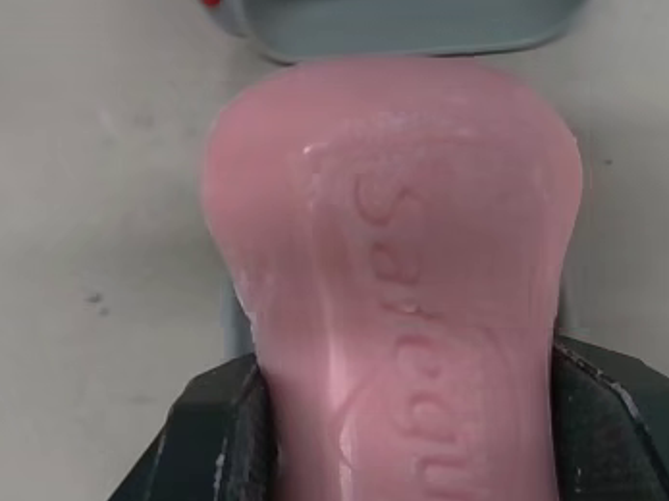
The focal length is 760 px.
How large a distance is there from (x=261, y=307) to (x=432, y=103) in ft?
0.097

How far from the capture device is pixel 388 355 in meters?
0.080

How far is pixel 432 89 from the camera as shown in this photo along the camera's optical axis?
8.5cm

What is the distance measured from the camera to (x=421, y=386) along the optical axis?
0.079 m

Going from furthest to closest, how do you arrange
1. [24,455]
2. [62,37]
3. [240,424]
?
[62,37] > [24,455] > [240,424]

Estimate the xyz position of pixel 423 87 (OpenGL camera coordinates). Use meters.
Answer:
(0.010, 0.018, -0.085)

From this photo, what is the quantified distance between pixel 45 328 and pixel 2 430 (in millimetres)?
18

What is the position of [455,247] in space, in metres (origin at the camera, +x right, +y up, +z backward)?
(0.013, 0.000, -0.081)

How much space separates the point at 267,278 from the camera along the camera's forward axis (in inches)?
3.29

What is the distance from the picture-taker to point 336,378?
0.080m

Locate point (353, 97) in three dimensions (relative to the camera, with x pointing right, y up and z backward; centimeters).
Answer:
(0.2, 1.7, -8.4)

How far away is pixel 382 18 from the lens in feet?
0.454

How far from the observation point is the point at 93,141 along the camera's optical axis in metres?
0.141

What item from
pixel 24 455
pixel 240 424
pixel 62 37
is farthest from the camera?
pixel 62 37

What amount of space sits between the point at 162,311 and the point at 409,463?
0.215 feet

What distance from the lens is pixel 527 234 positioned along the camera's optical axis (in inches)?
3.29

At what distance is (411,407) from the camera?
7.8cm

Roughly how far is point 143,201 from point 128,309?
20 millimetres

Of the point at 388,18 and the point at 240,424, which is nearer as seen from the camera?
the point at 240,424

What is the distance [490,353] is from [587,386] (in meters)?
0.011

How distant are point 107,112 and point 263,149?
70 millimetres

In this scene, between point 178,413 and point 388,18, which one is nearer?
point 178,413

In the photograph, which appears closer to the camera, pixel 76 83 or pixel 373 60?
pixel 373 60
